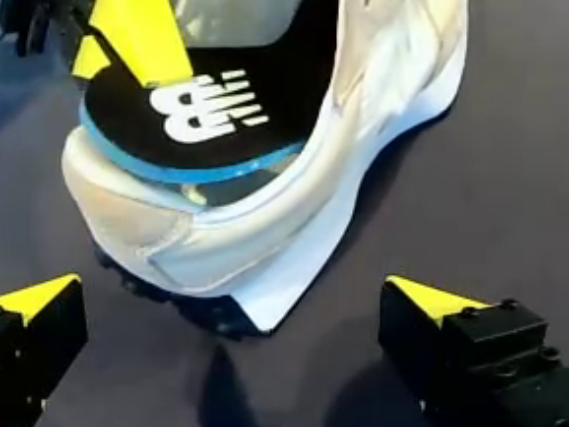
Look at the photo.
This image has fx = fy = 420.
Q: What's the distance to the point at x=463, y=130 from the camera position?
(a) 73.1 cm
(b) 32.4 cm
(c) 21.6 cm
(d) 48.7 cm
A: c
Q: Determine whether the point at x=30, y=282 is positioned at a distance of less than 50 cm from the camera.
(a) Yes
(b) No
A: a
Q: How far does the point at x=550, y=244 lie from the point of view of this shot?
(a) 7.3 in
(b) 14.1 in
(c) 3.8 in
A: a
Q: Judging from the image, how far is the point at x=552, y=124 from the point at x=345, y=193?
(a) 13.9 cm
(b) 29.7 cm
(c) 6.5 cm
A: a
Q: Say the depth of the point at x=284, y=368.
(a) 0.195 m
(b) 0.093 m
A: a
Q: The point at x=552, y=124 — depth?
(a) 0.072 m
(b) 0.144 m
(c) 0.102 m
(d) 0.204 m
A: d
